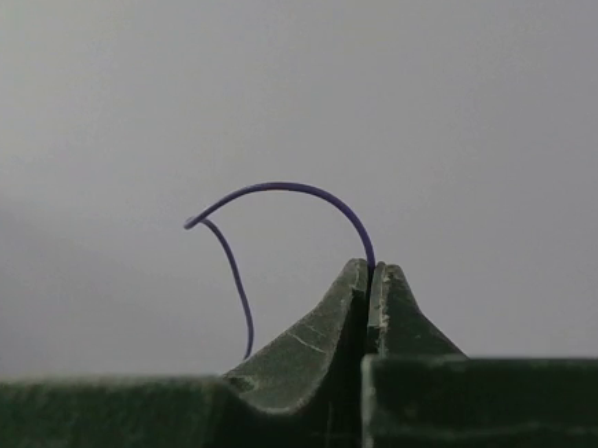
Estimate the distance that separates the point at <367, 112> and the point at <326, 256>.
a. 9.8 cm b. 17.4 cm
b.

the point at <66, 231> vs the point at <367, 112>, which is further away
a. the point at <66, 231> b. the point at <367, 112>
a.

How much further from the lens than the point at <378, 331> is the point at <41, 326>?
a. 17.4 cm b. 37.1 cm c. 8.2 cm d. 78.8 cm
d.

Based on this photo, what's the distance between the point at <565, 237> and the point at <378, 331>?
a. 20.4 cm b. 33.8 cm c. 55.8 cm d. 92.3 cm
c.

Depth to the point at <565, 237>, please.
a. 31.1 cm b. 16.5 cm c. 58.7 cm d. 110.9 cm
c.

